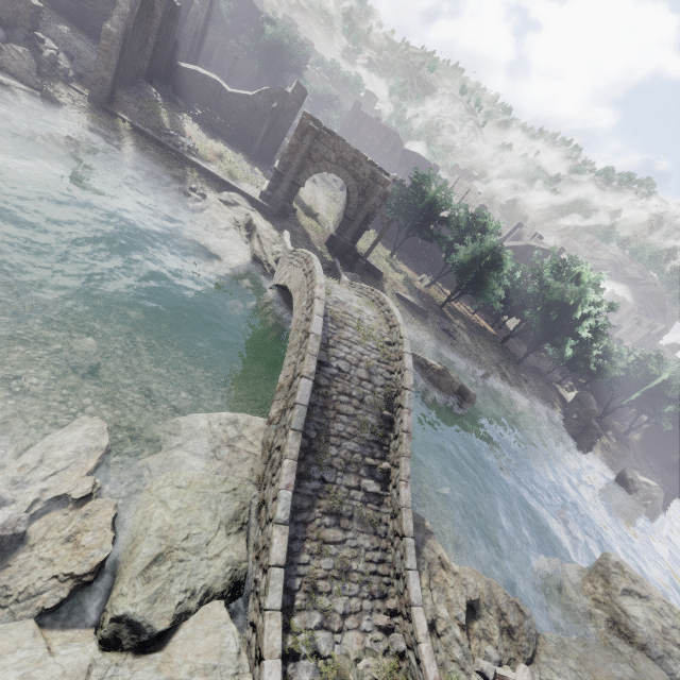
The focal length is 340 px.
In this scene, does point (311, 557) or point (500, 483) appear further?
point (500, 483)

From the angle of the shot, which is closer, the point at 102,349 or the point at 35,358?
the point at 35,358

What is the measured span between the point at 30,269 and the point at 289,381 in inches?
383

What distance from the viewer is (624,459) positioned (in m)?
47.1

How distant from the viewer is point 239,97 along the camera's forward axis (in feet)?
94.4

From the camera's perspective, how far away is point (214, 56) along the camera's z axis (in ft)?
154

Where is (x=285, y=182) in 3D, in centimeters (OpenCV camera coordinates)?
(-370, -1067, 2300)

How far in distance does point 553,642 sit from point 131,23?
32739mm

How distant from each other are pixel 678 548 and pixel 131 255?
184ft

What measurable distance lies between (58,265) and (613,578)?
26.0m

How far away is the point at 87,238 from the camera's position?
1409 cm

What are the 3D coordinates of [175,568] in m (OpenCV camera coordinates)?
(-3.04, 4.24, 6.30)

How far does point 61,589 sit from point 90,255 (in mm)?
12261

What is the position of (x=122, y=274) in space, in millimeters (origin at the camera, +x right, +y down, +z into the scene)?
(-8827, -2655, 13812)

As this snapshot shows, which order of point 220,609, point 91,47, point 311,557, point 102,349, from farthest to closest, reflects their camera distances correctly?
point 91,47, point 102,349, point 311,557, point 220,609

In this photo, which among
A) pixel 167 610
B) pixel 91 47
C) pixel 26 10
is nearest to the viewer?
pixel 167 610

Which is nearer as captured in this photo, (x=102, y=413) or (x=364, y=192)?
(x=102, y=413)

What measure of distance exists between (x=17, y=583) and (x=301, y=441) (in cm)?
567

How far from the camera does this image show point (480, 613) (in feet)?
32.6

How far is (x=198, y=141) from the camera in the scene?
22.5 metres

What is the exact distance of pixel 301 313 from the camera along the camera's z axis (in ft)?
37.9

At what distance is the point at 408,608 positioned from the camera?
8.16m

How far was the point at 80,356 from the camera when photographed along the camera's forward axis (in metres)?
9.70
